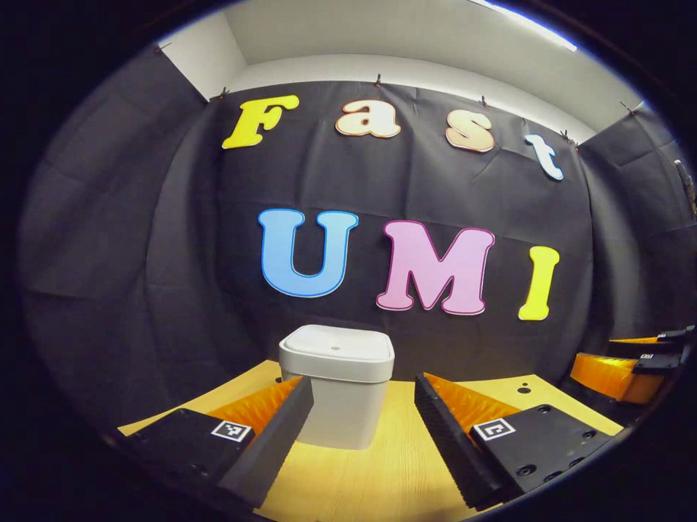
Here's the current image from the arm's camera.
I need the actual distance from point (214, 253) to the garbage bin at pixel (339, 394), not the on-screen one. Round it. 72 cm.
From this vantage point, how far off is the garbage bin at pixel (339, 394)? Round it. 33 cm.
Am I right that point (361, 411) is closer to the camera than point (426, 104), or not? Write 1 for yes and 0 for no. 1
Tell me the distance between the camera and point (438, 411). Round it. 8 cm.
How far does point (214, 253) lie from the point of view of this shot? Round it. 77 cm.
